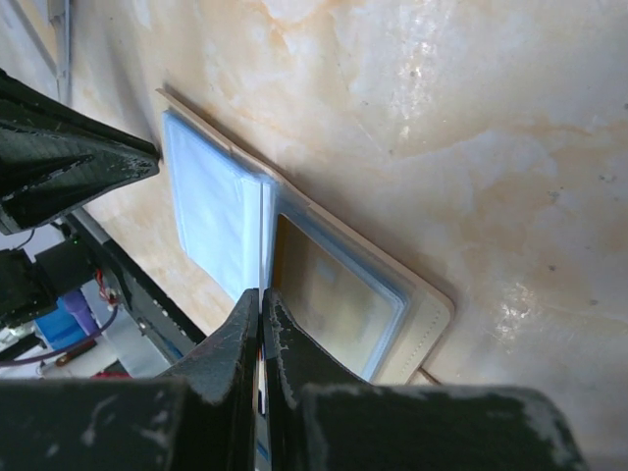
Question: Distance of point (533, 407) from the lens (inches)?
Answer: 1.3 inches

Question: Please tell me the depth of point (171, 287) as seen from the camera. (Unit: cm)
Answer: 35.5 centimeters

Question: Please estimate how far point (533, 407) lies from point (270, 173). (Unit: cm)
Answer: 13.7 centimeters

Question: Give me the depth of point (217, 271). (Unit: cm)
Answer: 21.9 centimeters

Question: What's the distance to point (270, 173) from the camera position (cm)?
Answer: 16.2 centimeters

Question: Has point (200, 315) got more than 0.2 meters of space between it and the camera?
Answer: yes

